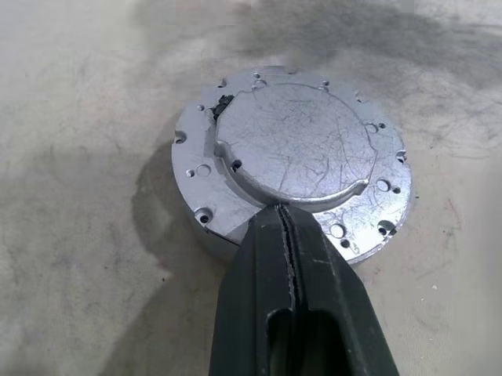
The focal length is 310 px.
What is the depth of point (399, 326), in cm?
11.6
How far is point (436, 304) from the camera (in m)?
0.12
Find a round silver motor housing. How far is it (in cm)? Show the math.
Location: (271, 136)
Edges: (172, 161), (408, 167)
Apparent span = √((408 - 172)² + (167 - 161)²) = 236 px
True span ≈ 8.6 cm
Distance = focal length · true span / apparent span = 310 · 8.6 / 236 = 11.3 cm
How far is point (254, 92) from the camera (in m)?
0.12
